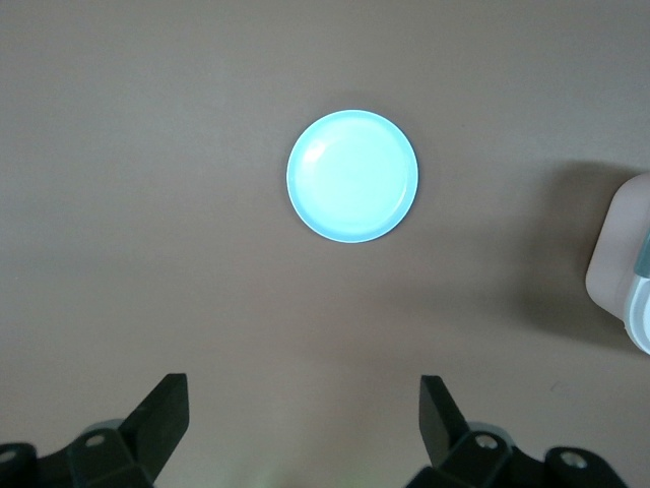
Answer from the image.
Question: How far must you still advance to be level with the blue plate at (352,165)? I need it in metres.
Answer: around 0.416m

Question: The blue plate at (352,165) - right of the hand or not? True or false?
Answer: true

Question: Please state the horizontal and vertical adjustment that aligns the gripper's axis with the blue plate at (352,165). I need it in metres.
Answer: 0.045m to the right, then 0.146m up

